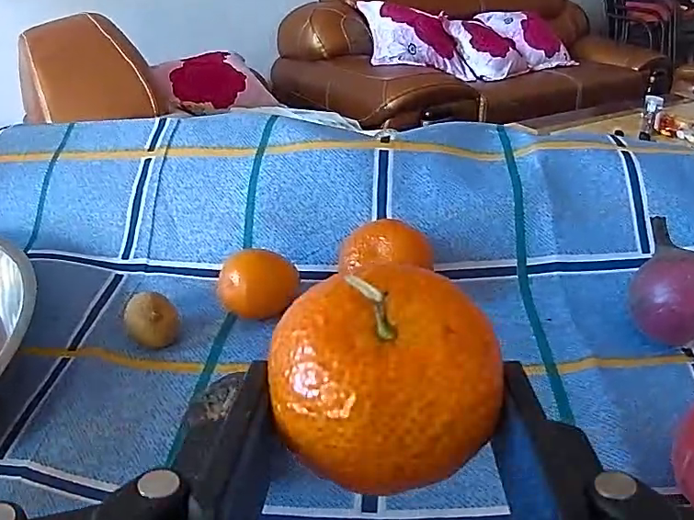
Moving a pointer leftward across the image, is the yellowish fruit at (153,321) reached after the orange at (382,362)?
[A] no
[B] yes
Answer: B
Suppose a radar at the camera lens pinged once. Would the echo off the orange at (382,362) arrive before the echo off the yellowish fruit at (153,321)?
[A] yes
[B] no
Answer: A
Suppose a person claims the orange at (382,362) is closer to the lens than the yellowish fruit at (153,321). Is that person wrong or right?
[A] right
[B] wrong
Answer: A
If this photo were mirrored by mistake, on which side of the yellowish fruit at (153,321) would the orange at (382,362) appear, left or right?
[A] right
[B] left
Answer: B
